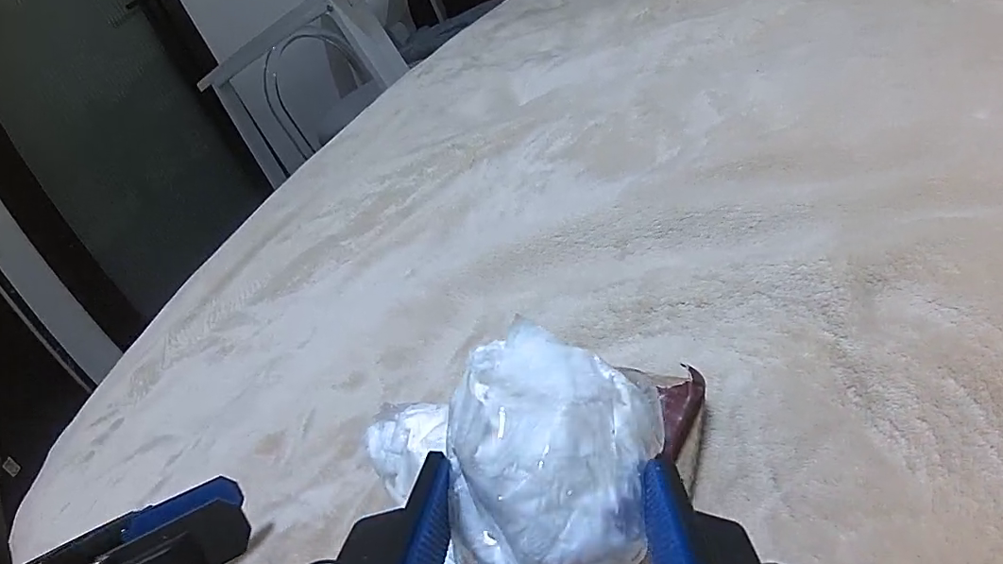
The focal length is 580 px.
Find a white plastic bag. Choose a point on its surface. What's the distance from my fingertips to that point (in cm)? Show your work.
Where the fingertips would meet: at (548, 492), depth ≈ 12.9 cm
White plastic bag: at (553, 435), depth ≈ 10.6 cm
Ahead = object depth - fingertip depth = 10.6 - 12.9 = -2.3 cm
Right of the fingertips ≈ 0.1 cm
Down from the fingertips ≈ -1.7 cm
Distance = √(ahead² + right² + down²) = √((-2.3)² + 0.1² + (-1.7)²) = 2.9 cm
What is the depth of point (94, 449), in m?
0.388
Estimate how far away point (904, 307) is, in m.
0.186
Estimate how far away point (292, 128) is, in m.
1.370
